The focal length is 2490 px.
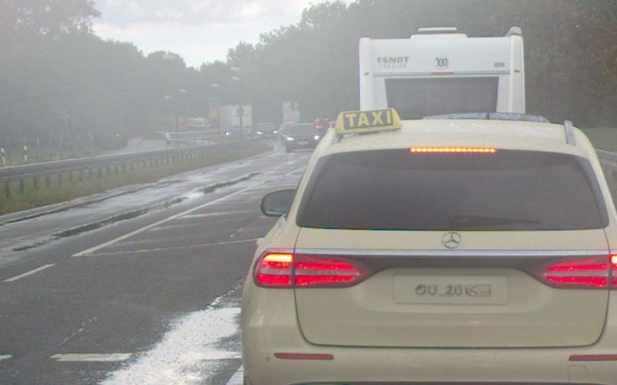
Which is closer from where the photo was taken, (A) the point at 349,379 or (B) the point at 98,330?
(A) the point at 349,379

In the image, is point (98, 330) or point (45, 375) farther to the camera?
point (98, 330)

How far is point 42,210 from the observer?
47792mm

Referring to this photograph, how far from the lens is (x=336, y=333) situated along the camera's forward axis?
9986mm

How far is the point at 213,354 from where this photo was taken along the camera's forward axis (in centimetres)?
982

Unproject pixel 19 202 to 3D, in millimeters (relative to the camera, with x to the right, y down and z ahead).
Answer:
(-5998, 200, 52115)

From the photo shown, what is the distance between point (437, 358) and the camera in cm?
984

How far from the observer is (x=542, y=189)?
9.93 meters

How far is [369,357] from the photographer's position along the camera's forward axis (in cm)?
989

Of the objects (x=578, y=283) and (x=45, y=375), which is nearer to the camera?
(x=578, y=283)

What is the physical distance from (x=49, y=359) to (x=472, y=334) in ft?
18.8

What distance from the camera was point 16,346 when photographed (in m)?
16.5

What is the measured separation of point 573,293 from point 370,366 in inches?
33.6

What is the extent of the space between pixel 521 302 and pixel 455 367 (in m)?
0.38

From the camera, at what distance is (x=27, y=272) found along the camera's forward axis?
84.1 ft

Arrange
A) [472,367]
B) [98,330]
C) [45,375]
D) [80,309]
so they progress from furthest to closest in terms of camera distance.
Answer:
[80,309]
[98,330]
[45,375]
[472,367]

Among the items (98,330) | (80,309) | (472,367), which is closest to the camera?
(472,367)

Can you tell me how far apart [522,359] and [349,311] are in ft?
2.38

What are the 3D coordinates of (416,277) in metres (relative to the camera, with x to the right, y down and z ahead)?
(0.43, 0.34, 9.96)

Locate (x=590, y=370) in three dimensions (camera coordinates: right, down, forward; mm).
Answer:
(1114, 701, 9839)

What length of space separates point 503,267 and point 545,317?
26cm

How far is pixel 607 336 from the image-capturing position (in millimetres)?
9923

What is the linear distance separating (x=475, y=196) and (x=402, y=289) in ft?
1.63
